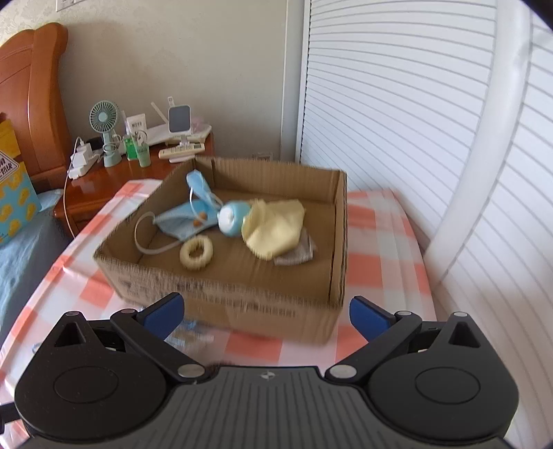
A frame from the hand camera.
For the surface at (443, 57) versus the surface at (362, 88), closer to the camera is the surface at (443, 57).
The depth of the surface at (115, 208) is 412 millimeters.
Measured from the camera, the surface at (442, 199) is 333 millimeters away.
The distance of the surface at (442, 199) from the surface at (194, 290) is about 369 millimeters.
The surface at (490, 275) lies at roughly 221 millimeters from the camera.
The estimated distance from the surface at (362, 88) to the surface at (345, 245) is 434 millimeters.
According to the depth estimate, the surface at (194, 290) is 208 millimeters from the camera.
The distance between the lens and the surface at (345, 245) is 239 millimeters.
